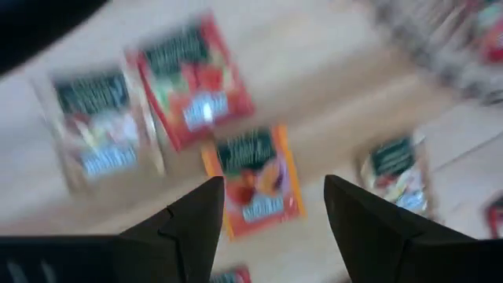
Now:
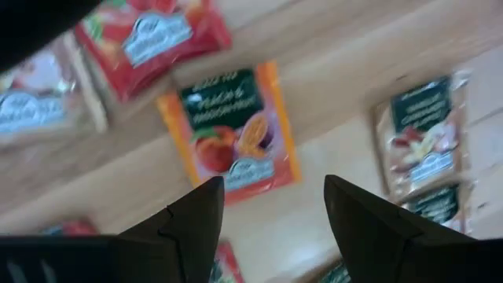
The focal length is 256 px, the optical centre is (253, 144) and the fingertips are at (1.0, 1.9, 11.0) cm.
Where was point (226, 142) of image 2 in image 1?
[248, 181]
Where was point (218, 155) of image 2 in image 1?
[242, 192]
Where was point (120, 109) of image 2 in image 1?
[174, 158]
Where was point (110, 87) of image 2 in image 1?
[169, 141]
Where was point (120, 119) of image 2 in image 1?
[173, 166]
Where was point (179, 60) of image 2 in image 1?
[219, 123]
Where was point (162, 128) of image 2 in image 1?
[202, 171]
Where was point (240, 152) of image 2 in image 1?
[258, 190]
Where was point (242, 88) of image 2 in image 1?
[261, 141]
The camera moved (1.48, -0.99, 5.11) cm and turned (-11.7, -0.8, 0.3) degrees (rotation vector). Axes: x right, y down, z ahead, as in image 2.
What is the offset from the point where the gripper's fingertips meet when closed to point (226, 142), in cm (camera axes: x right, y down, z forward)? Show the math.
Match in image 1: (248, 181)
Lens distortion: small
Corrected for the turn = (248, 181) rotated by (11.7, 0.8, -0.3) degrees = (252, 128)
Parallax in x = 252 - 226 = 26 px
Pixels from centre = 252 - 253 = -1 px
Depth = (focal length · move right - pixels from centre · move ahead) / parallax = (256 · 1.48 - (-1) · 5.11) / 26 = (378.88 - (-5.11)) / 26 = 383.99 / 26 = 14.8 cm
Right of the camera = (x - centre x) · depth / focal length = (226 - 253) · 14.8 / 256 = -1.6 cm
Down from the camera = (y - centre y) · depth / focal length = (142 - 144) · 14.8 / 256 = -0.1 cm
From the fingertips = (right, down, depth) - fingertips = (-1.6, -0.1, 14.8) - (1.0, 1.9, 11.0) = (-2.6, -2.0, 3.8) cm
Is that point where the fingertips would close? no
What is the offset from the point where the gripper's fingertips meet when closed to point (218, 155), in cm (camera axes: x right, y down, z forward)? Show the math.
Match in image 1: (242, 192)
Lens distortion: small
Corrected for the turn = (242, 192) rotated by (11.7, 0.8, -0.3) degrees = (246, 139)
Parallax in x = 246 - 218 = 28 px
Pixels from centre = 246 - 253 = -7 px
Depth = (focal length · move right - pixels from centre · move ahead) / parallax = (256 · 1.48 - (-7) · 5.11) / 28 = (378.88 - (-35.77)) / 28 = 414.65 / 28 = 14.8 cm
Right of the camera = (x - centre x) · depth / focal length = (218 - 253) · 14.8 / 256 = -2.0 cm
Down from the camera = (y - centre y) · depth / focal length = (155 - 144) · 14.8 / 256 = 0.6 cm
From the fingertips = (right, down, depth) - fingertips = (-2.0, 0.6, 14.8) - (1.0, 1.9, 11.0) = (-3.0, -1.3, 3.8) cm
Is that point where the fingertips would close? no
